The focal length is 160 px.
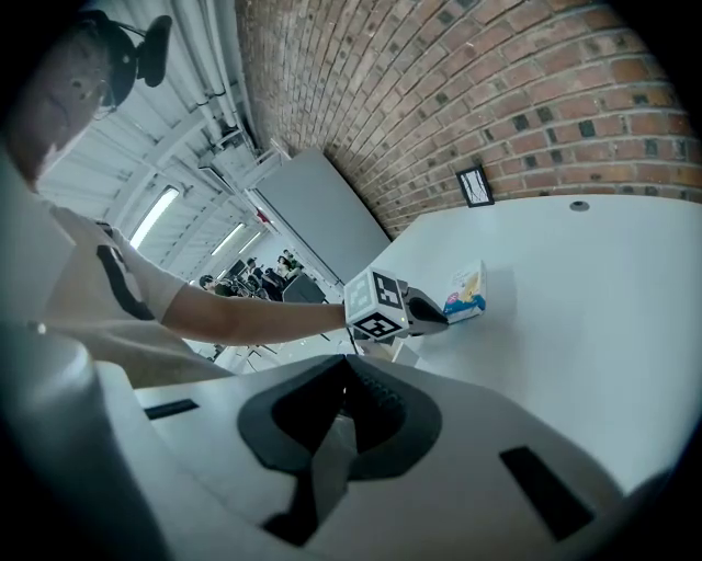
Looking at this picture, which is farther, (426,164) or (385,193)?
(385,193)

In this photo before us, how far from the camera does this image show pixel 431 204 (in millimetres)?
752

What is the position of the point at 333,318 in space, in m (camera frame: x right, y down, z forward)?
(-0.028, 0.079, 0.303)

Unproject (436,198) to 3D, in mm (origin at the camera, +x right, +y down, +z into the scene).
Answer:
(420, -375, 706)

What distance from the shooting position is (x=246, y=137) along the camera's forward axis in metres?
1.488

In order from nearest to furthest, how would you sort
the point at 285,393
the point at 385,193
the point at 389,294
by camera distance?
the point at 285,393 < the point at 389,294 < the point at 385,193

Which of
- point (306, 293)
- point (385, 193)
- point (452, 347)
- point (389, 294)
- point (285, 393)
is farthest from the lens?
point (306, 293)

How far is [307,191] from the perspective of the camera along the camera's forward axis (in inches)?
38.47

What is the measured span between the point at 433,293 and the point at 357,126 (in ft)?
2.847

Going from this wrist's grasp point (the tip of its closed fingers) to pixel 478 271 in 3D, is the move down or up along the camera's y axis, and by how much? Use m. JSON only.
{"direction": "up", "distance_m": 0.065}

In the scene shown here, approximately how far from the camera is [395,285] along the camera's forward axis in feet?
0.811

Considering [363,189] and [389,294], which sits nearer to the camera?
[389,294]

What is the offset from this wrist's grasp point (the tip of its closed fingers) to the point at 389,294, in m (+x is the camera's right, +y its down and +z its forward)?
(0.064, -0.028, 0.119)

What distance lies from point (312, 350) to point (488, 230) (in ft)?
7.028

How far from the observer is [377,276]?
9.07 inches

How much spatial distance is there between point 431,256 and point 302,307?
0.448 meters

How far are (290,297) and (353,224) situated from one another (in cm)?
94.5

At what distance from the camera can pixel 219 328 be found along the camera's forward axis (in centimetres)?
23.8

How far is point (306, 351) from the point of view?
2087 mm

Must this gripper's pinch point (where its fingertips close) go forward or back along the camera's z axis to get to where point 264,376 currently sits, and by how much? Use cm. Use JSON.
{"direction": "back", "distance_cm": 3.4}

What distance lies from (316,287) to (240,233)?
12.201ft

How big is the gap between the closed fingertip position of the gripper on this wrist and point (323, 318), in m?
0.200

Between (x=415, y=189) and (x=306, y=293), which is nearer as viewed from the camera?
(x=415, y=189)

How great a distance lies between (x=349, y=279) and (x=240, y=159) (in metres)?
2.359

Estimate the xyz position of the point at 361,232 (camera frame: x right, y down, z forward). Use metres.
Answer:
(0.087, -0.307, 1.145)

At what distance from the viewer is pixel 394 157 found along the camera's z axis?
69.1 cm

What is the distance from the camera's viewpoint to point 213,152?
1.436m
